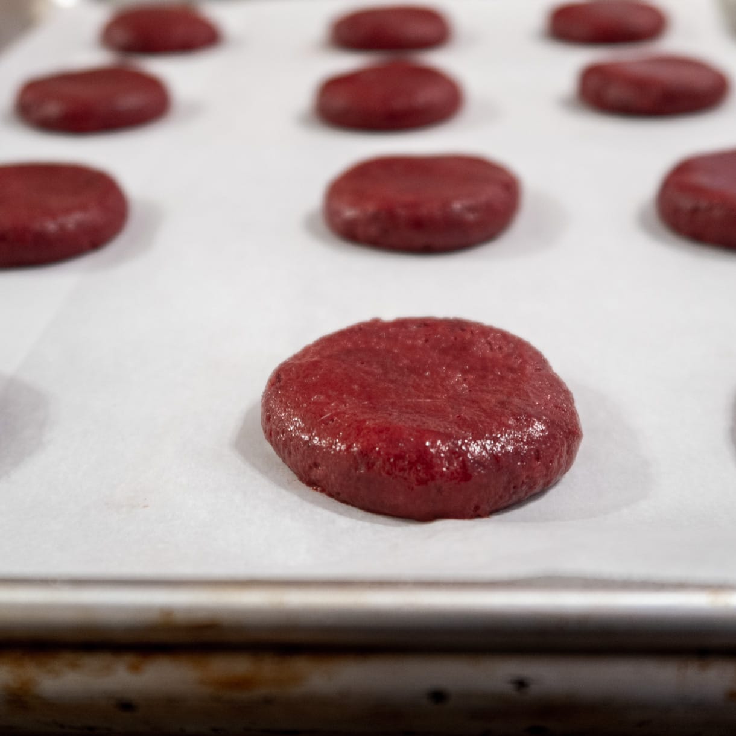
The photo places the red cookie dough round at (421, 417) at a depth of 11 inches.
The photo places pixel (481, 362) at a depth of 12 inches.
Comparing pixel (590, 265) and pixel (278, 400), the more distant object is pixel (590, 265).
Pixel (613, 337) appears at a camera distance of 13 inches.
